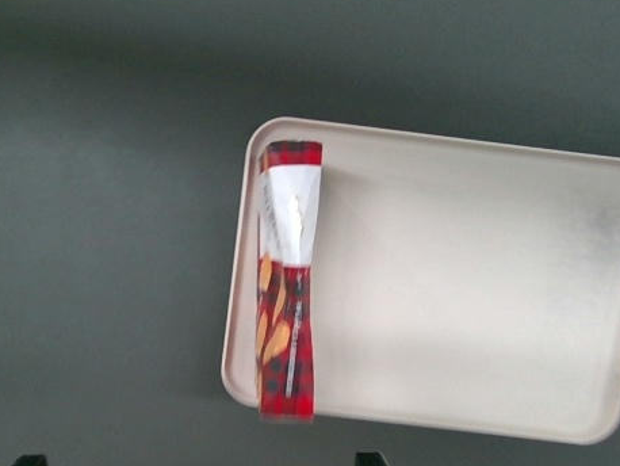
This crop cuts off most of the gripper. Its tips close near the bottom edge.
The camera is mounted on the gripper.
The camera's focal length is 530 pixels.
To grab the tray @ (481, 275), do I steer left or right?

Right

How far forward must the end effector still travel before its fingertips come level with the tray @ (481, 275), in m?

0.325 metres

